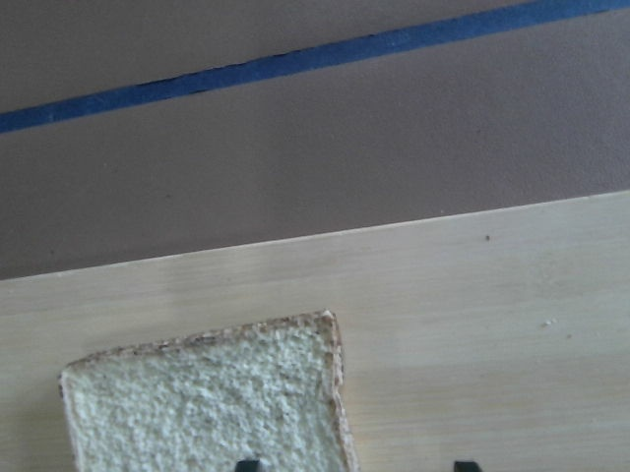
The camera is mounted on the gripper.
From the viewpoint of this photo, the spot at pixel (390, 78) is 194 millimetres away.
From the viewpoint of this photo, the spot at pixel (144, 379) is 180 millimetres away.
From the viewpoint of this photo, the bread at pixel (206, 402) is 175 millimetres away.
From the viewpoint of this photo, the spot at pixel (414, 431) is 169 millimetres away.
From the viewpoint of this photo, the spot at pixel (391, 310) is 173 millimetres away.
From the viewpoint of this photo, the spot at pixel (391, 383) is 171 millimetres away.
